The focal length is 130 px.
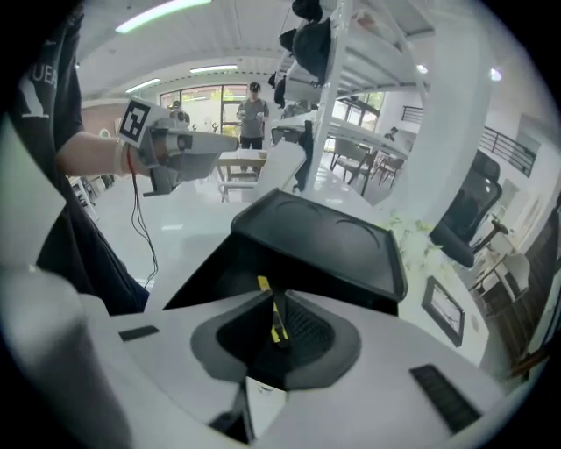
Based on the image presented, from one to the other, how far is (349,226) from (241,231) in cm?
17.5

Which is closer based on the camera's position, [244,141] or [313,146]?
[313,146]

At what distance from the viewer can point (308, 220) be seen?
212 mm

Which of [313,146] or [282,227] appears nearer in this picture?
[282,227]

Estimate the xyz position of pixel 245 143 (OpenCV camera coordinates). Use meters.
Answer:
(-0.676, -1.501, 2.168)

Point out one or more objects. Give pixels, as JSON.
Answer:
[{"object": "black swivel chair", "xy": [473, 216]}]

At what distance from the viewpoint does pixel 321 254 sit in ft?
0.532

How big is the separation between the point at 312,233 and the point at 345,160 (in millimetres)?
1617

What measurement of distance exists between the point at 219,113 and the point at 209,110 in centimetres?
39.2

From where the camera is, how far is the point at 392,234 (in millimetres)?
204

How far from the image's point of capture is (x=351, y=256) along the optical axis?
0.540 feet

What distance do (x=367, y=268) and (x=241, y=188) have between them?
1041 millimetres

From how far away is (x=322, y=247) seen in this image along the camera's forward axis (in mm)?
171

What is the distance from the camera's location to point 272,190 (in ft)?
0.858

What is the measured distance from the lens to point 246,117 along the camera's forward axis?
71.60 inches

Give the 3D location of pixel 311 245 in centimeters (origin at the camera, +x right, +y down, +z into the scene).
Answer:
(3.9, 2.8, 17.3)

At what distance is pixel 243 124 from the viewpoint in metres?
1.927

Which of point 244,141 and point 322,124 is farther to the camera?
point 244,141
